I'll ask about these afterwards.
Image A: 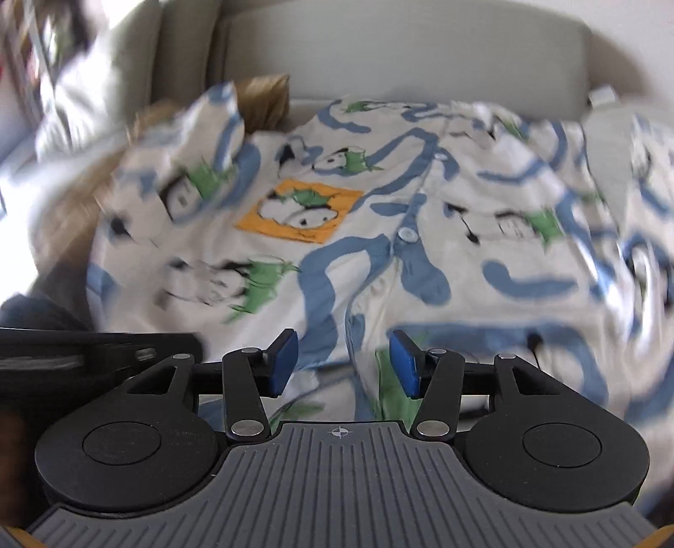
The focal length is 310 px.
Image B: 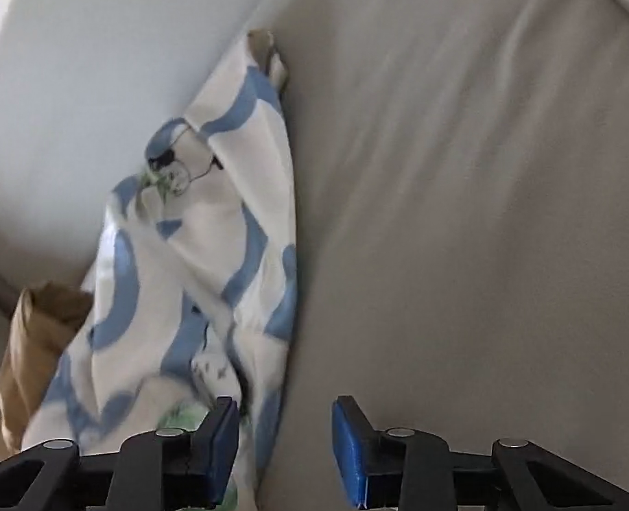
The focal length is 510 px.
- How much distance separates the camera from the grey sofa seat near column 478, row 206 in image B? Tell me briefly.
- The grey sofa seat near column 478, row 206 in image B sits about 0.168 meters away.
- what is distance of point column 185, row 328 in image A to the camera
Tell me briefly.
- Close to 0.201 meters.
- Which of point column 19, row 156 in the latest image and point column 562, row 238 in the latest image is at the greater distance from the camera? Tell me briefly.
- Point column 19, row 156 in the latest image, it's more distant.
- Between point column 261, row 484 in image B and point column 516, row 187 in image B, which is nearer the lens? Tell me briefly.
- Point column 516, row 187 in image B is closer.
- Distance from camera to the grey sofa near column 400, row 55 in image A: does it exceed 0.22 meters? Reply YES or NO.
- YES.
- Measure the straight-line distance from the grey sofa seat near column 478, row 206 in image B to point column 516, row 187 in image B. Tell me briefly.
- Around 0.016 meters, point to point.
